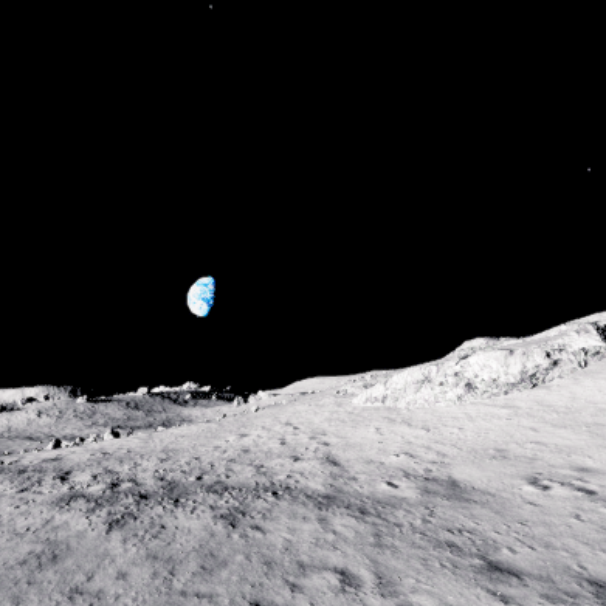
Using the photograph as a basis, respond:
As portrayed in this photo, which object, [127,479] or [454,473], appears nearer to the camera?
[454,473]

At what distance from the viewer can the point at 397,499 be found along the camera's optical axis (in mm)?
15483

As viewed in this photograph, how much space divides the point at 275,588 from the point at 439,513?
5824 millimetres

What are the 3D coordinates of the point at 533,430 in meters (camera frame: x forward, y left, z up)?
(21.22, -9.51, -5.48)

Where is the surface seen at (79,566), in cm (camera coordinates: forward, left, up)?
(1151, 554, -658)

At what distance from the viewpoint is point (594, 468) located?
53.5ft

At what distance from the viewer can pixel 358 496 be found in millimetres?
16115

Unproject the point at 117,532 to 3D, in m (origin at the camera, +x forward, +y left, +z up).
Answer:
(13.95, 5.55, -6.89)

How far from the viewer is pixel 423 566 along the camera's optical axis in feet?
36.2

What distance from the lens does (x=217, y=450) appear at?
27.7 metres

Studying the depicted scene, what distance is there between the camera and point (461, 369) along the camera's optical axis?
1092 inches

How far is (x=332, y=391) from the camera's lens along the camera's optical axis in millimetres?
42950

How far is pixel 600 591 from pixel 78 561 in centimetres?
1164

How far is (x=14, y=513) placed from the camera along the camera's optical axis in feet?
54.2

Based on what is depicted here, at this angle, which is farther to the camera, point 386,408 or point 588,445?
point 386,408

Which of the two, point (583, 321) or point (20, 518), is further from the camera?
point (583, 321)

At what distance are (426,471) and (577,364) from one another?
46.1 feet

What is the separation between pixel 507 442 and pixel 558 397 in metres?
6.10

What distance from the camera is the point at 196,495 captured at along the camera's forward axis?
17.8 m

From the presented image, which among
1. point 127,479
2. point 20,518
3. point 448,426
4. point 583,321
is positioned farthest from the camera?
point 583,321

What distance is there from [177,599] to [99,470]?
18.0m

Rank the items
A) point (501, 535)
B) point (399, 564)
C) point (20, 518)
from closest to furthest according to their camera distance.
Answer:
point (399, 564) < point (501, 535) < point (20, 518)

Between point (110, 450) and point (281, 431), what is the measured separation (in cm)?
1358
